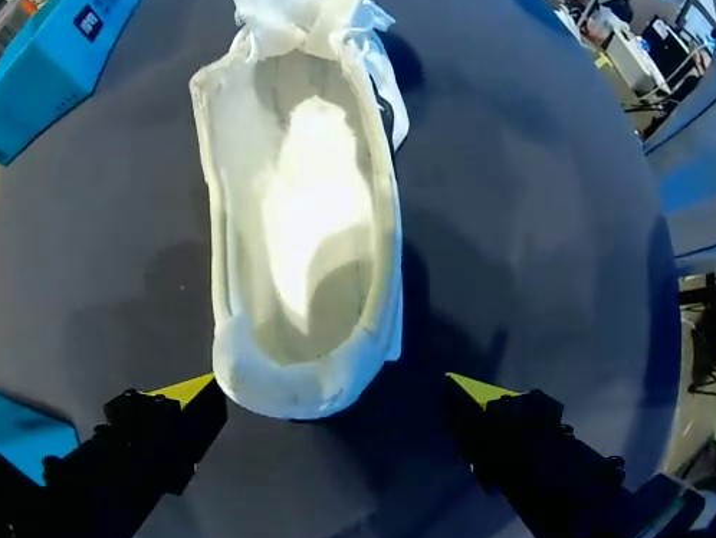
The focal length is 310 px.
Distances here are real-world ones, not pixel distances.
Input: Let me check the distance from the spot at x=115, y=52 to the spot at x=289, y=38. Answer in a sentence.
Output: Going straight from the spot at x=115, y=52 to the spot at x=289, y=38 covers 15 inches.
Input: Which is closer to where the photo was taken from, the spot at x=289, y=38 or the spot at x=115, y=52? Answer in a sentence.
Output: Between the spot at x=289, y=38 and the spot at x=115, y=52, the one closer to the camera is the spot at x=289, y=38.
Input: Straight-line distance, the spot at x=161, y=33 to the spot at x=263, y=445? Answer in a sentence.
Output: The actual distance between the spot at x=161, y=33 and the spot at x=263, y=445 is close to 19 inches.
